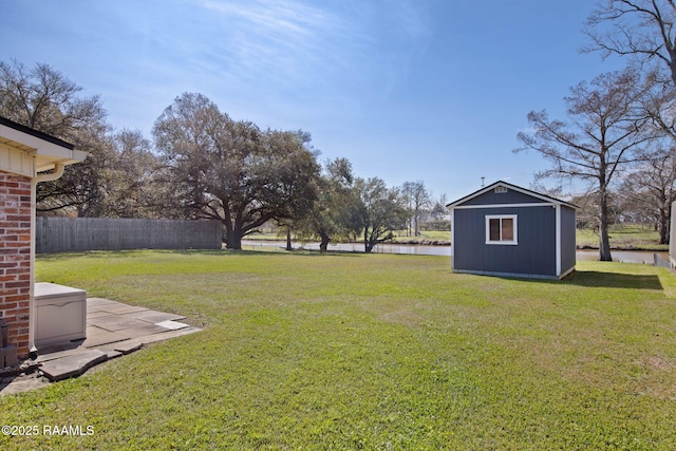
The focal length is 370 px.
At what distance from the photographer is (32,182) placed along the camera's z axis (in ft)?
11.8

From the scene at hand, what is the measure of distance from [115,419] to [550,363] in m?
3.85

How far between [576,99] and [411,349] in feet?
63.4

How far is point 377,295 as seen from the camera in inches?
295

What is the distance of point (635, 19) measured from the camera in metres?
12.7

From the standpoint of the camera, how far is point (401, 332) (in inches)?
187

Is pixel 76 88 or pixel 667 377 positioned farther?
pixel 76 88

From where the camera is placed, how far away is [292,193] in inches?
895

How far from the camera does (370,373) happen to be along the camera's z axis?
3.40 m

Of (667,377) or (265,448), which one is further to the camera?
(667,377)

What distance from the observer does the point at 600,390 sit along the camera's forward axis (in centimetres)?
313

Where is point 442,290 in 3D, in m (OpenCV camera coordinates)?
(2.30, 1.45, 8.14)

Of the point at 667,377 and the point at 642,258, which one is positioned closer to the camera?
the point at 667,377

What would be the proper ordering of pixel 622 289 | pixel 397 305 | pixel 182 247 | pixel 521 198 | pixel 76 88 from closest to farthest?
pixel 397 305
pixel 622 289
pixel 521 198
pixel 76 88
pixel 182 247

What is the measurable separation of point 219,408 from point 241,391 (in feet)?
0.98

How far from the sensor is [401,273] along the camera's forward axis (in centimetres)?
1167

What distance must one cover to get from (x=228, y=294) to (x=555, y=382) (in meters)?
5.72

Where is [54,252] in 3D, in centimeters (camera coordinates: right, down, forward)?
(-1287, 125, 1670)

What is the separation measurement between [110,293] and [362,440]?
21.4ft

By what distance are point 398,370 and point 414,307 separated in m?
2.92

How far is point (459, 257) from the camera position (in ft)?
39.5

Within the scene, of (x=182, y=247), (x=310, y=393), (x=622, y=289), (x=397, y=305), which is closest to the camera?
(x=310, y=393)

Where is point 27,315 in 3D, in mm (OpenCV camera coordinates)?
(-2954, 855, 3508)
